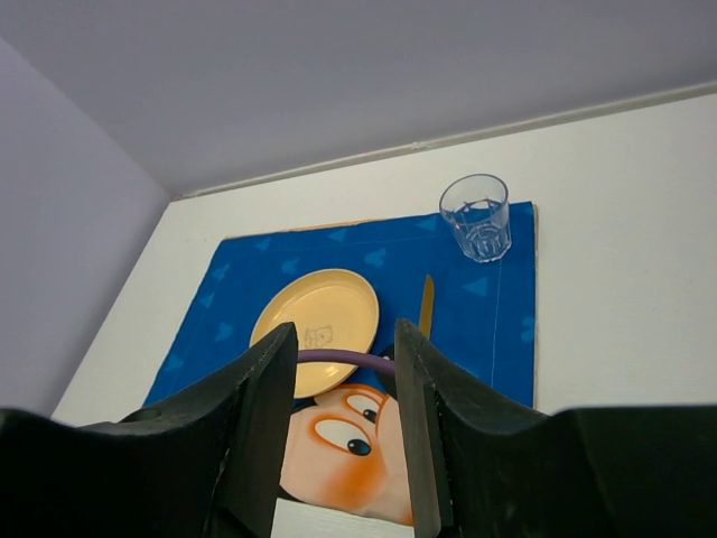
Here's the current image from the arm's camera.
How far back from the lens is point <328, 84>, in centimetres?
Approximately 73.7 cm.
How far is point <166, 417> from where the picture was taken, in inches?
Approximately 2.8 in.
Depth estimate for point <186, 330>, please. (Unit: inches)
Approximately 29.4 in.
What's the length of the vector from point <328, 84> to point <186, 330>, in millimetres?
Approximately 477 mm.
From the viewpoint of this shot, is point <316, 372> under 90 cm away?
Yep.
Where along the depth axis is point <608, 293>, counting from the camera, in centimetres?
Approximately 48.8 cm.
